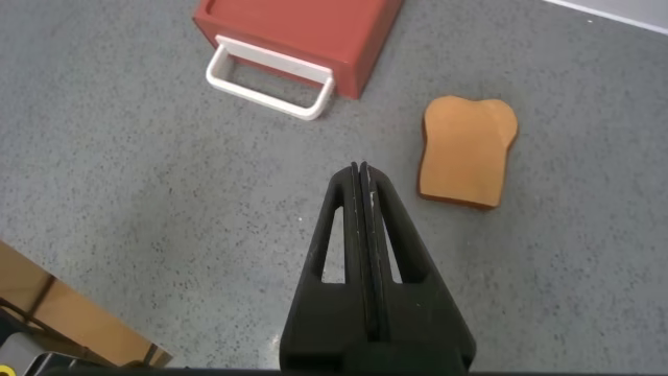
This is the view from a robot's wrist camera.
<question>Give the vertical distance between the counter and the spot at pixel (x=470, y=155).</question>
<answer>Its height is 2.3 centimeters.</answer>
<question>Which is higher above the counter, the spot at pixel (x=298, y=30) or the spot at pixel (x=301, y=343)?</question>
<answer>The spot at pixel (x=301, y=343) is higher.</answer>
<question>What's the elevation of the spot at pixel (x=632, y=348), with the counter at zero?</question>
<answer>It's 0.0 centimeters up.</answer>
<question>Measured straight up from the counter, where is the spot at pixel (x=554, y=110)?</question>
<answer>It's 0.0 centimeters up.</answer>
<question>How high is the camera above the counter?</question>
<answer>The camera is at 37.0 centimeters.</answer>
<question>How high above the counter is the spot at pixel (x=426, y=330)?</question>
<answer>Its height is 29.5 centimeters.</answer>
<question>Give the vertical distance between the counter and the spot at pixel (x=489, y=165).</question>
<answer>Its height is 2.2 centimeters.</answer>
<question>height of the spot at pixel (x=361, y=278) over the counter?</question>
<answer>Its height is 28.7 centimeters.</answer>
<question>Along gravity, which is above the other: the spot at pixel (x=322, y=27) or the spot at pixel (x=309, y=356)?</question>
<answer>It's the spot at pixel (x=309, y=356).</answer>
